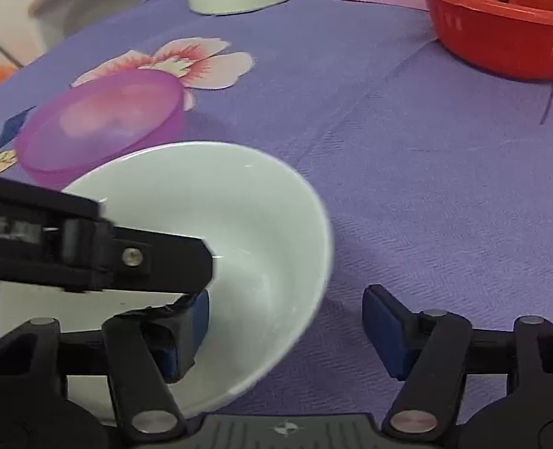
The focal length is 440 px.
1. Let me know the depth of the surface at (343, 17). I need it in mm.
Somewhere near 377 mm.
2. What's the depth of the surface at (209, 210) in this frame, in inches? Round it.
It's roughly 7 in from the lens.
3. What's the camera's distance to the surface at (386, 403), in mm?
Looks like 139 mm.
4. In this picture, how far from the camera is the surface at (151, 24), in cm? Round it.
44 cm or so.
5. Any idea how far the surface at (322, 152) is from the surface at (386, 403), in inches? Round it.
Close to 6 in.
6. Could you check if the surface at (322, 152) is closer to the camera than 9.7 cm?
Nope.
